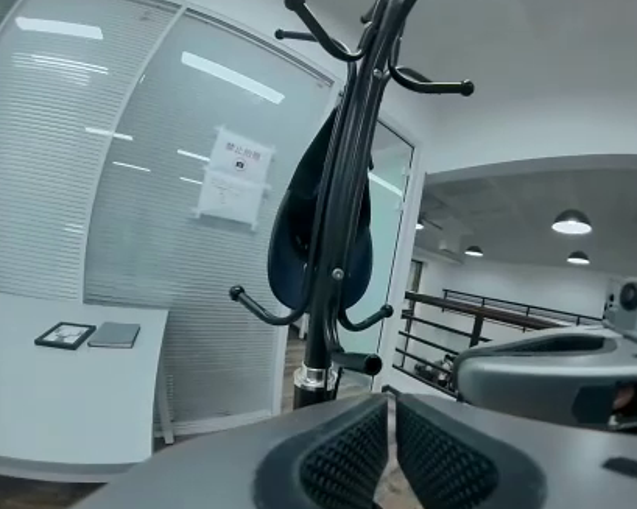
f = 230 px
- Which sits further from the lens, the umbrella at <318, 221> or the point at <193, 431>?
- the point at <193, 431>
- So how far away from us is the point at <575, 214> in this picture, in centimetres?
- 180.0 cm
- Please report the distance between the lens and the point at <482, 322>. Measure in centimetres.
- 145.6 cm
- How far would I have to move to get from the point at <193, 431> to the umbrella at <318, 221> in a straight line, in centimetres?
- 162.9 cm
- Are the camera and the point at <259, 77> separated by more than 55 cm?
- yes
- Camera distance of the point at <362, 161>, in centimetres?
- 26.0 cm
